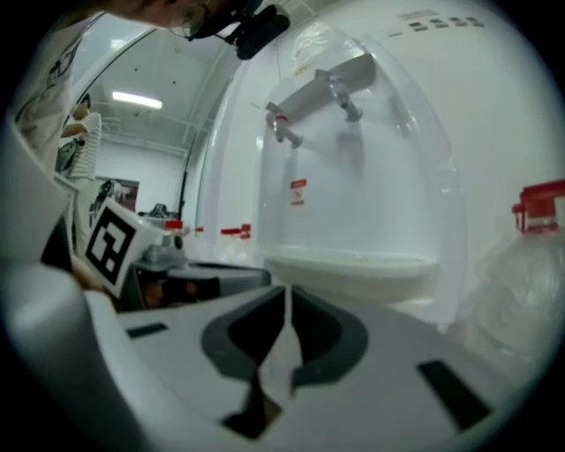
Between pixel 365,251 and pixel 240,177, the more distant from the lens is pixel 240,177.
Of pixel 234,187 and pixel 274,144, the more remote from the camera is pixel 234,187.
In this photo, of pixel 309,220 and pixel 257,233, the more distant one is pixel 257,233.
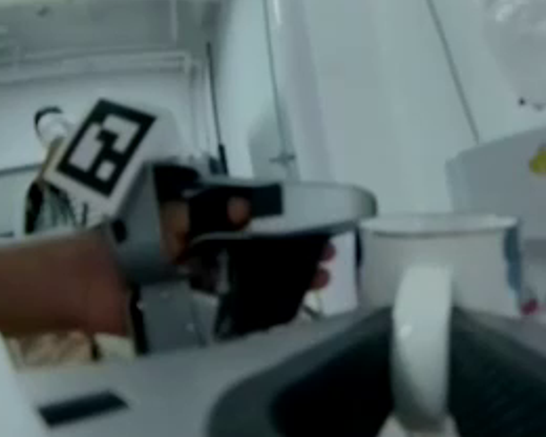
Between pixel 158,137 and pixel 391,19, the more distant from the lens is pixel 391,19.
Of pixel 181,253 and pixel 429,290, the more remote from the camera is pixel 181,253.
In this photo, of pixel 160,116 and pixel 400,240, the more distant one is pixel 160,116.
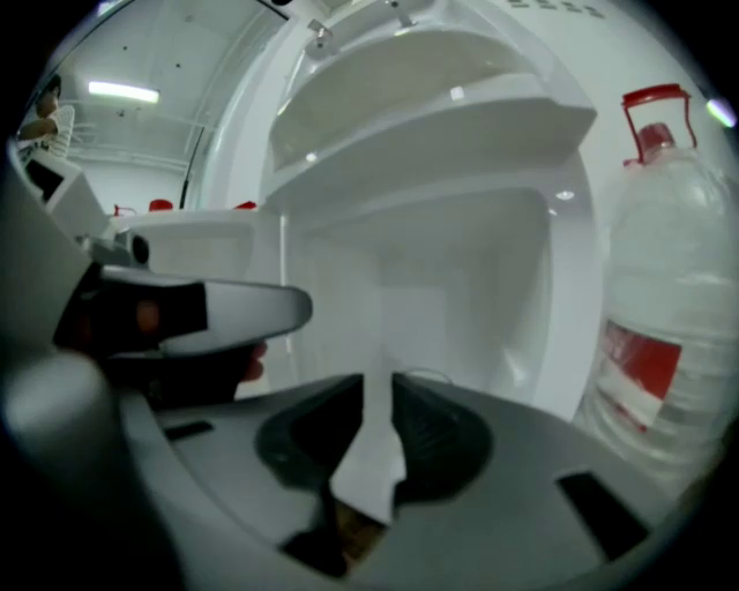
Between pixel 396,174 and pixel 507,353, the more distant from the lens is pixel 507,353.
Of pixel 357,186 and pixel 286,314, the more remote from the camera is pixel 357,186.
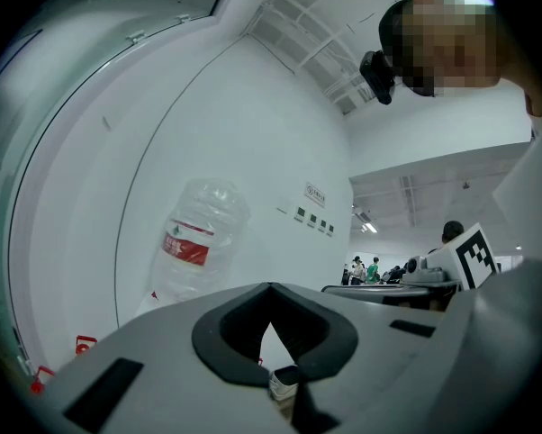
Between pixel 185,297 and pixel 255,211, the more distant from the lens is pixel 255,211.
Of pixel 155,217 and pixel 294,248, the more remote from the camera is pixel 294,248.
